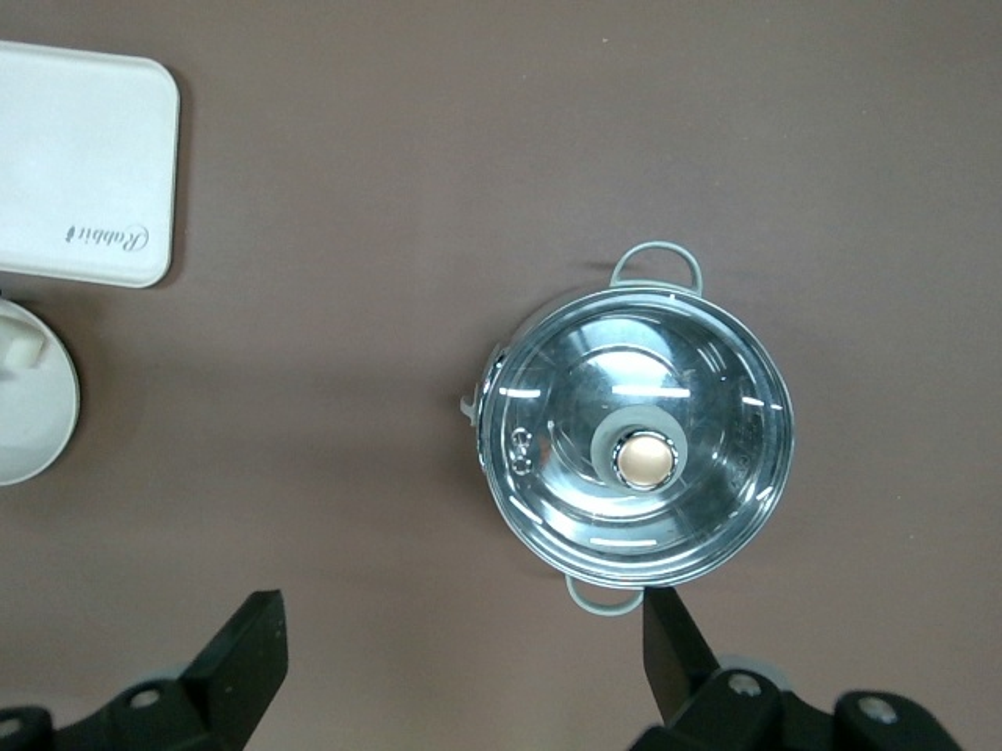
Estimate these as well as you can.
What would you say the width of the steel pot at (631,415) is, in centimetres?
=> 24.5 centimetres
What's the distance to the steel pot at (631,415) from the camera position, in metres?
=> 0.442 metres
